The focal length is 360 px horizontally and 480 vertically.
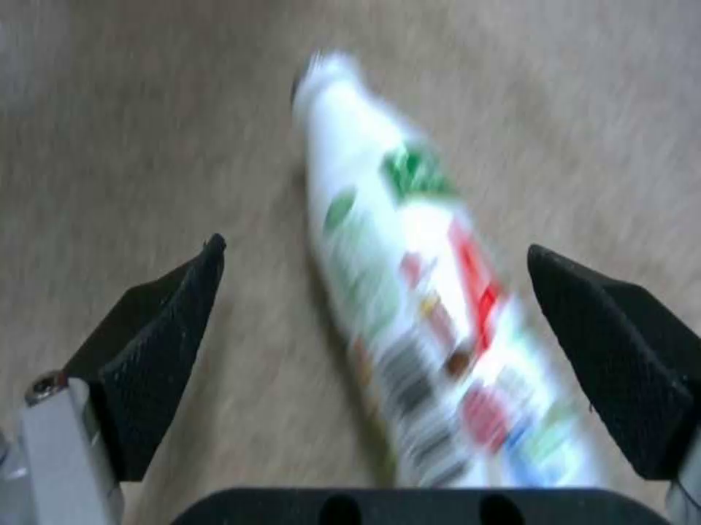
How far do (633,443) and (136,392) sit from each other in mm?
111

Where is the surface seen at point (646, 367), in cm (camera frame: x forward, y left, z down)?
(7.4, -6.3, 1.7)

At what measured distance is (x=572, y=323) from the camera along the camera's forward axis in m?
0.099

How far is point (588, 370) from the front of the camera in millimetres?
93

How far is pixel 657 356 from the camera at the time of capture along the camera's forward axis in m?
0.073

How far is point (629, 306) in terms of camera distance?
8.4 cm

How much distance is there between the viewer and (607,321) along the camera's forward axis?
0.281 ft

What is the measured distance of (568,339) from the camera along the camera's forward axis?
101 mm

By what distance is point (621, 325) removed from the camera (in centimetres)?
8.1

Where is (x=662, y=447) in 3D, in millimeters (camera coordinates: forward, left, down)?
(72, -64, 29)

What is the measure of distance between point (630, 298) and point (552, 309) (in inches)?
0.94

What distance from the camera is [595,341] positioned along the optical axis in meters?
0.090

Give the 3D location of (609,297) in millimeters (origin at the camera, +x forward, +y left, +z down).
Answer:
(87, -64, 7)
